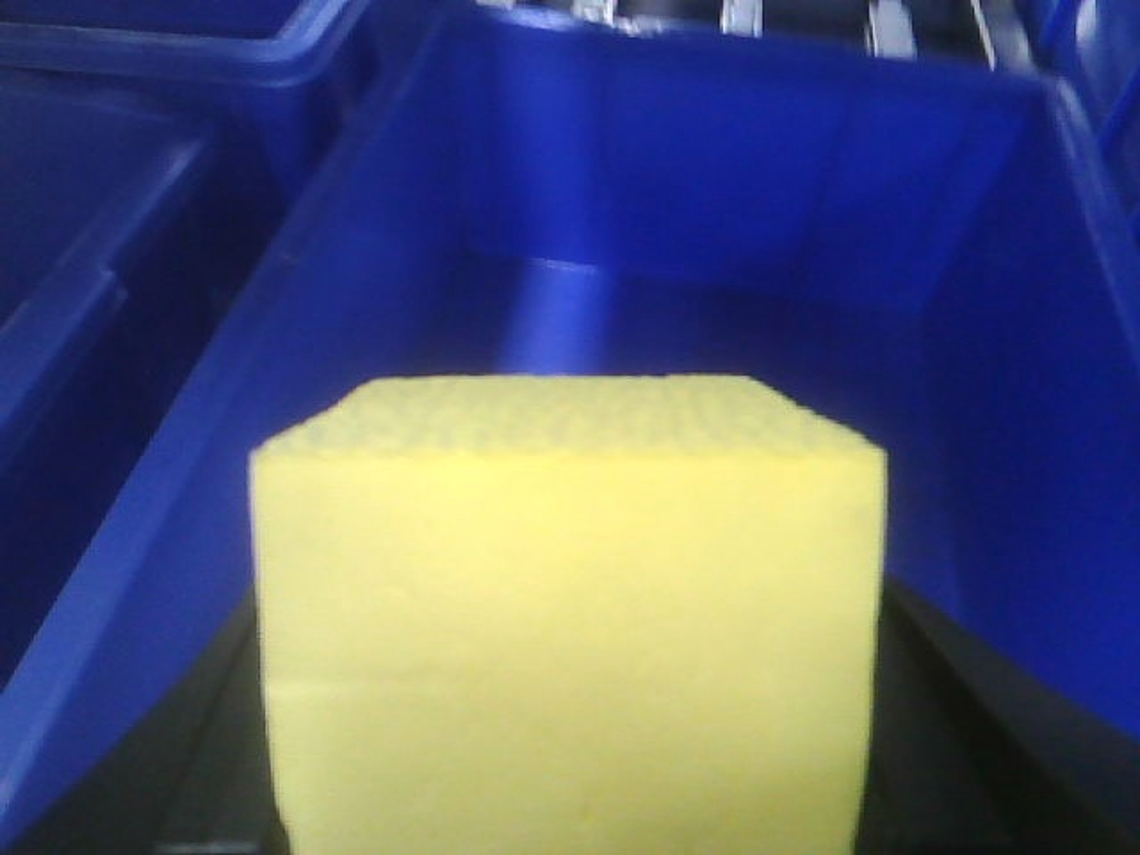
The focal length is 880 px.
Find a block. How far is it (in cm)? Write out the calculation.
Pixel: (570, 608)
Edges: (259, 615), (877, 615)
Span in pixels = 877 − 259 = 618 px
Real span ≈ 5.7 cm
Depth = focal length × real span / span in pixels = 880 × 5.7 / 618 = 8.1 cm
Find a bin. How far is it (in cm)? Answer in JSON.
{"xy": [749, 198], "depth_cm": 52.7}
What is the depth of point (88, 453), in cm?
34.8
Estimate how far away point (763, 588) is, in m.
0.082
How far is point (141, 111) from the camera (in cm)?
40.9
